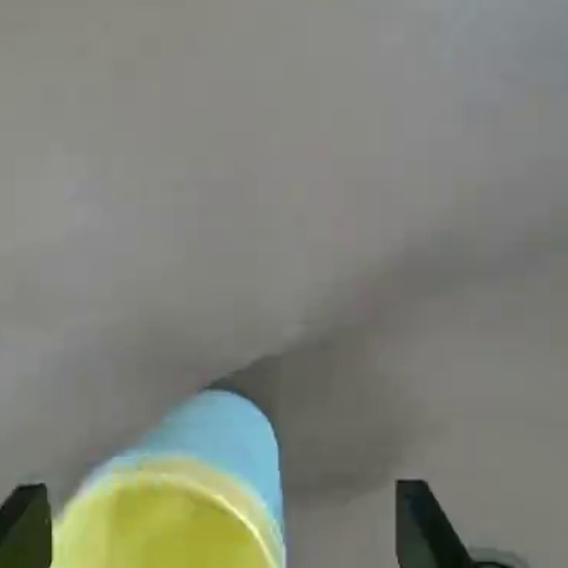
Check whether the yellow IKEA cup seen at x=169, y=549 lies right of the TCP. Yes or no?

no

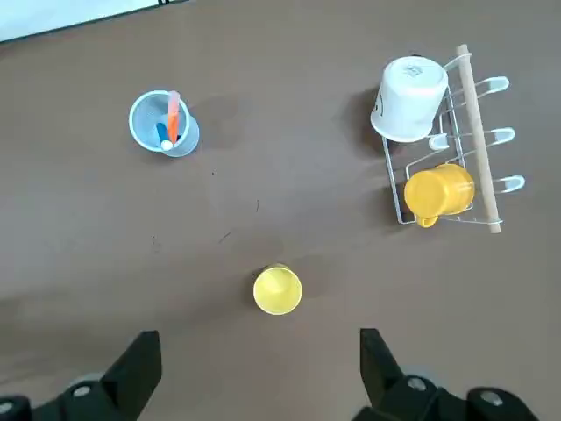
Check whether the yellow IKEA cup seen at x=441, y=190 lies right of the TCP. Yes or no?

yes

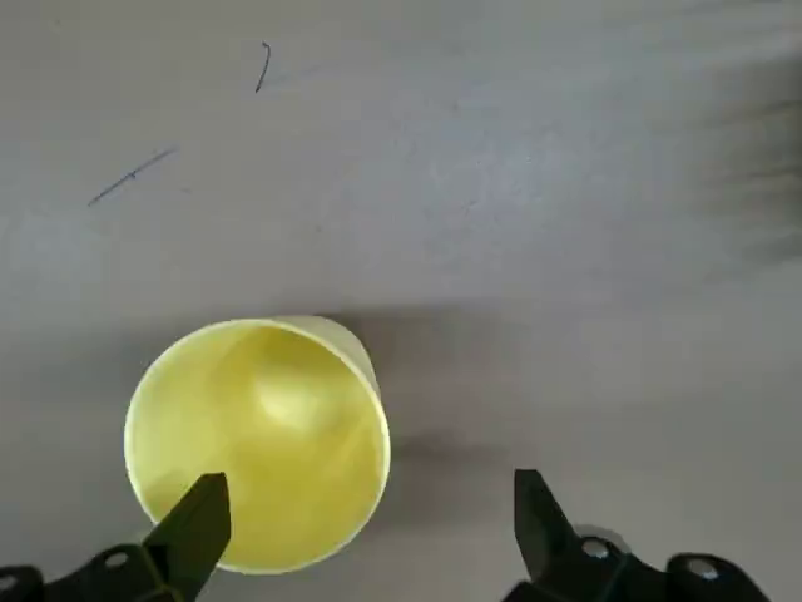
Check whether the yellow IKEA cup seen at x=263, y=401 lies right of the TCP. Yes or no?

no

